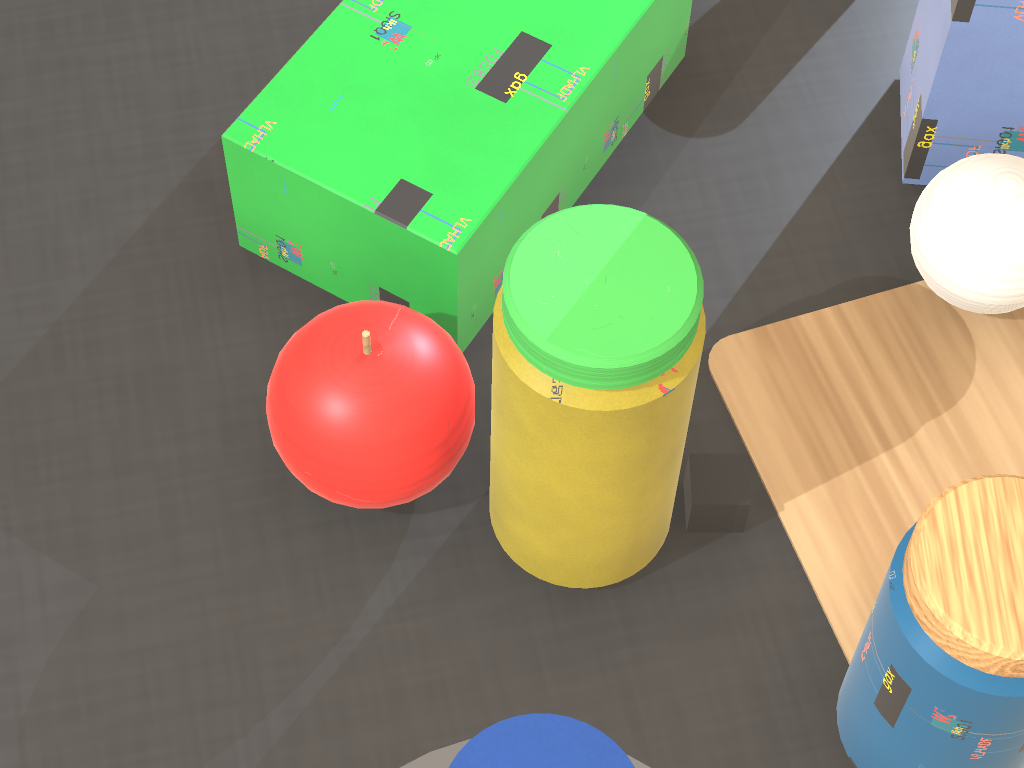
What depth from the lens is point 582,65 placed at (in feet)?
2.222

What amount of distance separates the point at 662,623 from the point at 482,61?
20.5 centimetres

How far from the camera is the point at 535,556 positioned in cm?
62.3

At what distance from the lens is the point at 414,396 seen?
1.998 feet

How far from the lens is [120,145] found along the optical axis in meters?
0.736

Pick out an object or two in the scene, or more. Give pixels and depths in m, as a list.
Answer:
- jar [592, 392]: 0.538 m

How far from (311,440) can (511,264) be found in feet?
0.352

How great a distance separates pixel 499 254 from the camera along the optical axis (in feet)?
2.206

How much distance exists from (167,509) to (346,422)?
0.085 metres

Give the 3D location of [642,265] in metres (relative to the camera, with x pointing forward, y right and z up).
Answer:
(0.541, 0.037, 0.033)

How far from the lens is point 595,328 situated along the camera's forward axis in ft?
1.738

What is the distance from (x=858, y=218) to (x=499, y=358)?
0.224 metres

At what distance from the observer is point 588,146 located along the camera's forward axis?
0.707 metres

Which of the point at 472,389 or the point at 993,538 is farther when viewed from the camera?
the point at 472,389

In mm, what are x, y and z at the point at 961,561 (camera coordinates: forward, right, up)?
(515, 120, -47)

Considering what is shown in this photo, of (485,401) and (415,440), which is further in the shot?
(485,401)

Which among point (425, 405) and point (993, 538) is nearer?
point (993, 538)

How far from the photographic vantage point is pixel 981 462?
2.186ft
